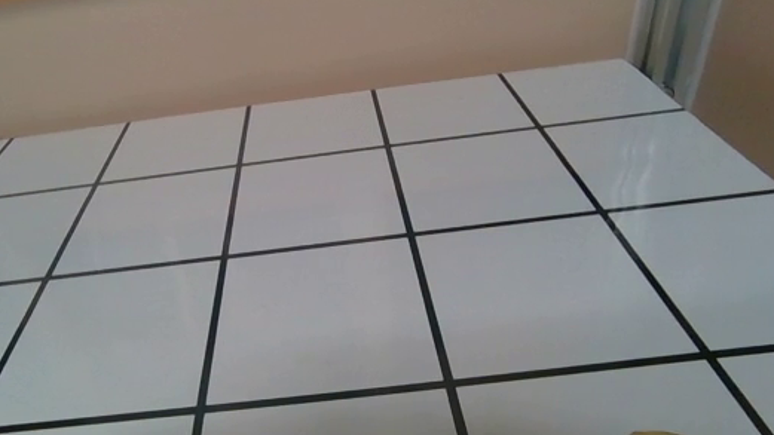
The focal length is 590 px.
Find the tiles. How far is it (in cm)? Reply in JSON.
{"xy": [318, 290], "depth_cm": 28.4}
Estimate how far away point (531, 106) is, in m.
0.41
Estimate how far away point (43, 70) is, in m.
0.46
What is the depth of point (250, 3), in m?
0.44
